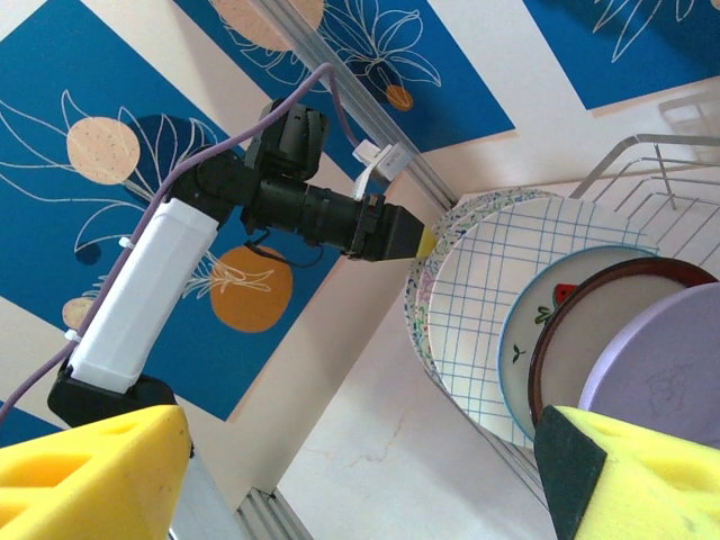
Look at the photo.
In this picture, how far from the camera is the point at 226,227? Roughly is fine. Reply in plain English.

It's roughly 78 cm from the lens.

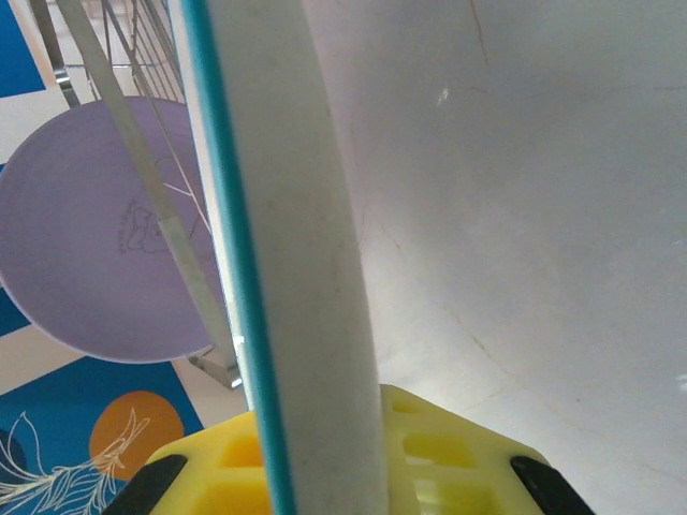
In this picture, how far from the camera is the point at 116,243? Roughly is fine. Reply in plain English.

It's roughly 32 cm from the lens.

